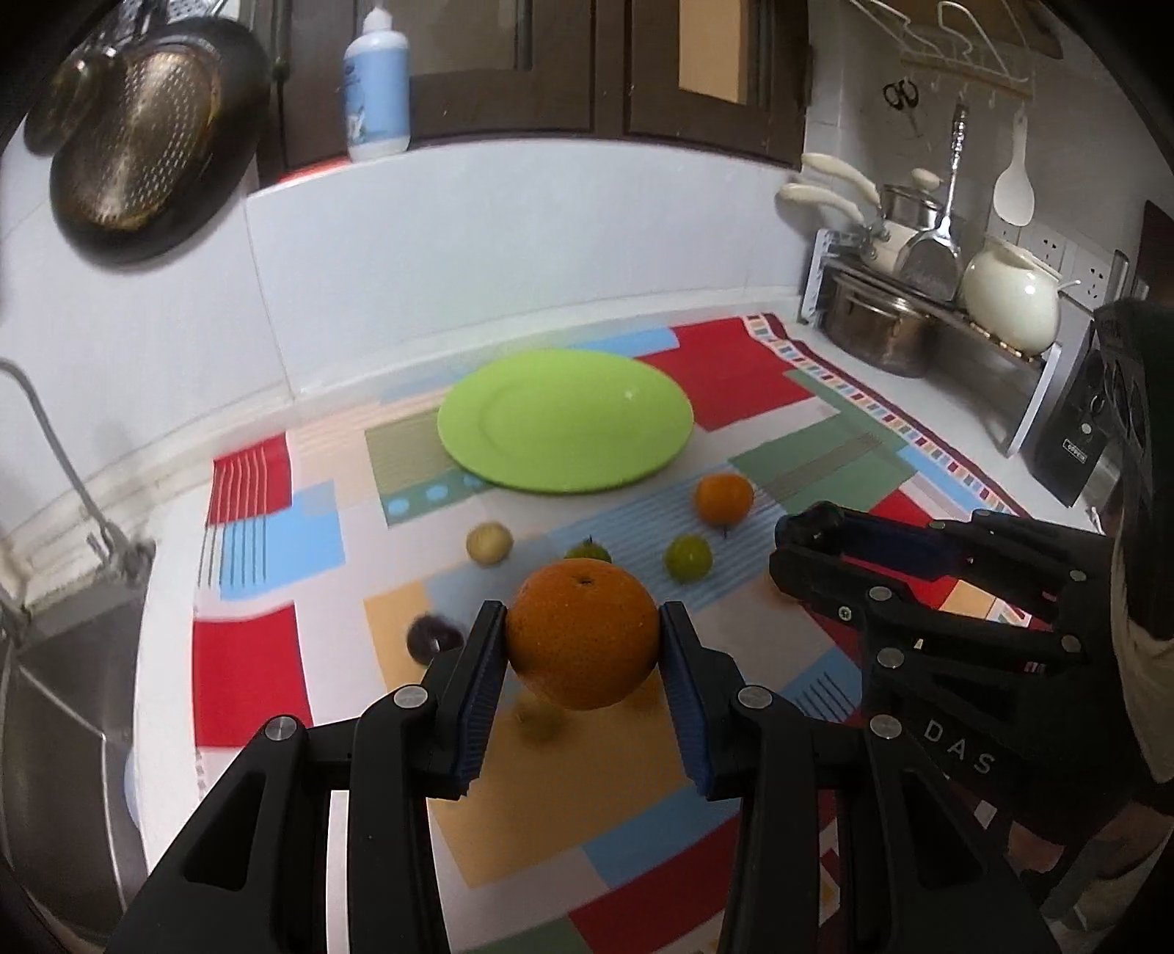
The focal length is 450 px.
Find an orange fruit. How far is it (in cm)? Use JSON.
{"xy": [580, 621], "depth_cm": 9.3}
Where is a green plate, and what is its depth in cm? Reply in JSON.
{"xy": [548, 422], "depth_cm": 39.0}
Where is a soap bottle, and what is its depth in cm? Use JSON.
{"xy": [381, 137], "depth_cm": 26.6}
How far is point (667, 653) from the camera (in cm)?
9.9
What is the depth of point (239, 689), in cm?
19.4
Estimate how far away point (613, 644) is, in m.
0.093
